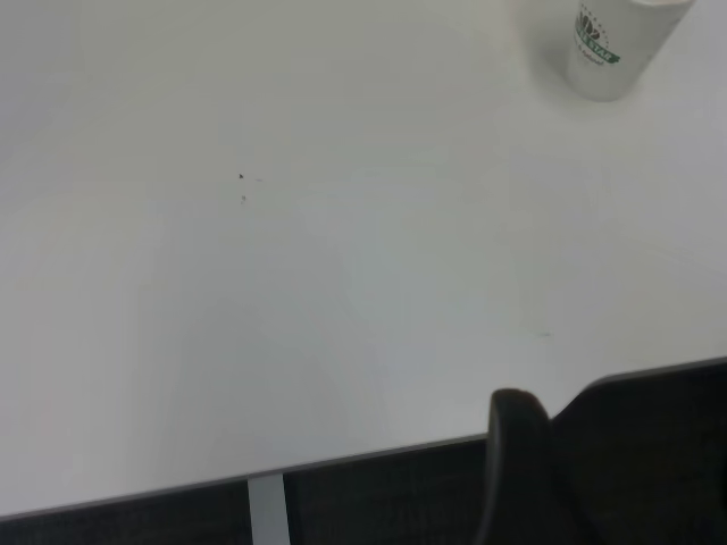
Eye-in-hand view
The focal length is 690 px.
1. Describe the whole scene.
A mostly bare white tabletop fills the view, with a white paper cup with dark green printing near the top right corner. A few small dark marks dot the surface. A dark curved object sticks up at the bottom edge, in front of a dark area beyond the table's edge.
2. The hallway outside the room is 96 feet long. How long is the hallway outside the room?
96 feet
3. quick q: the surface at (95, 270) under 44 in from the cam? (yes/no)
Yes.
4. Say which is nearer to the lens: the surface at (426, 504) or the surface at (586, 136).
The surface at (586, 136).
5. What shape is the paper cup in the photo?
It is a round, tapered cylinder that narrows toward its base.
6. what depth is the cup @ (613, 44) at
No need to be exact.
21 in.
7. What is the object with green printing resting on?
The white tabletop
